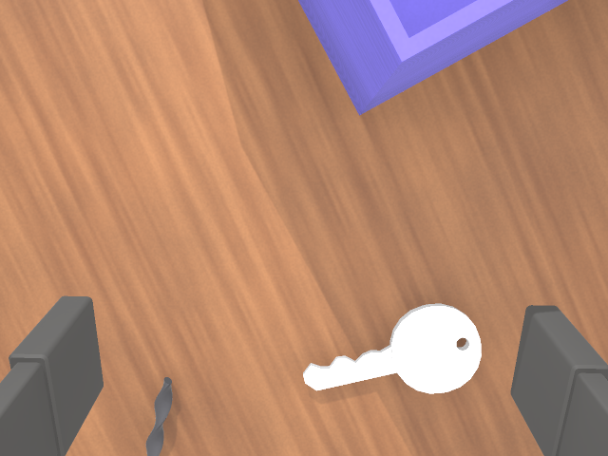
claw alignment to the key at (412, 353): Right by 1.3 inches, down by 0.9 inches.
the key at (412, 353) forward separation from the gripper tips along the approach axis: 1.3 inches.
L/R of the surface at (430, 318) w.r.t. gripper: Right.
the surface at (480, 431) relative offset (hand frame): Right by 2.2 inches, down by 2.0 inches, forward by 1.1 inches.
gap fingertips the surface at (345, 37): 2.9 inches.
